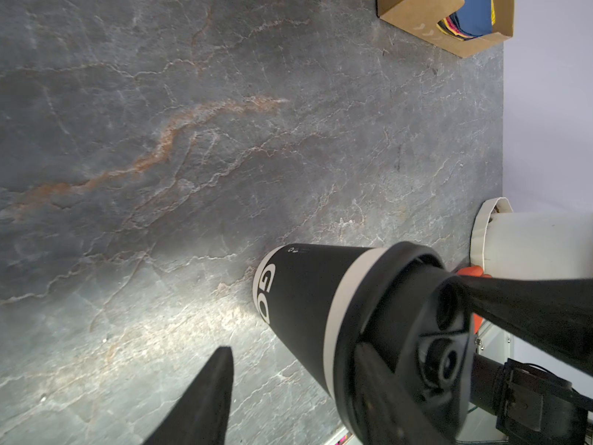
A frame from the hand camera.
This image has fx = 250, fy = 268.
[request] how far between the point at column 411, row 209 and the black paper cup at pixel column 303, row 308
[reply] 9.5 inches
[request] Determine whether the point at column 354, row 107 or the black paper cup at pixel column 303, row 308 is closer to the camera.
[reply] the black paper cup at pixel column 303, row 308
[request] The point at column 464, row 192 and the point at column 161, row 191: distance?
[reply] 17.0 inches
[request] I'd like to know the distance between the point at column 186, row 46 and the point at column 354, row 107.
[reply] 6.1 inches
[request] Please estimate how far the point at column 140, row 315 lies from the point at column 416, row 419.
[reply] 5.9 inches
